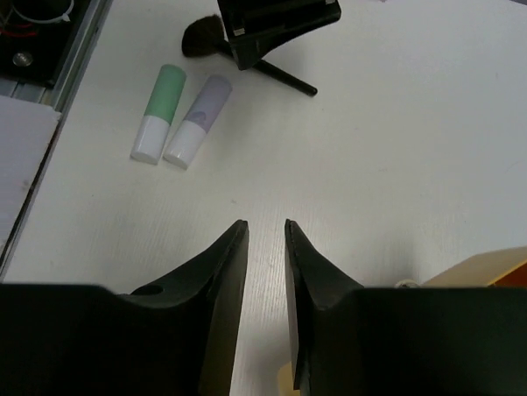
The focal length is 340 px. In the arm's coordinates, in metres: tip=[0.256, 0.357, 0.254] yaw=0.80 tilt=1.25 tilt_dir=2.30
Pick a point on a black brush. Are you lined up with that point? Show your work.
Black brush: at (203, 37)
Where the gripper would land, going straight down: (226, 280)
Offset right in the image: about -0.051 m
Offset up in the image: about 0.301 m
Image right, in the arm's axes = (cos(yaw), sin(yaw)) = (cos(0.80), sin(0.80)) = (0.697, 0.717)
Image up, in the arm's axes = (-sin(yaw), cos(yaw)) = (-0.717, 0.697)
Move = offset right * image right + offset up * image up = -0.051 * (0.697, 0.717) + 0.301 * (-0.717, 0.697) = (-0.251, 0.173) m
Goal = tip + move = (0.256, 0.357) + (-0.251, 0.173) = (0.005, 0.530) m
Distance to move = sqrt((-0.251)^2 + 0.173^2) = 0.305 m
Lined up (within 0.02 m)? 0.305 >= 0.02, so no
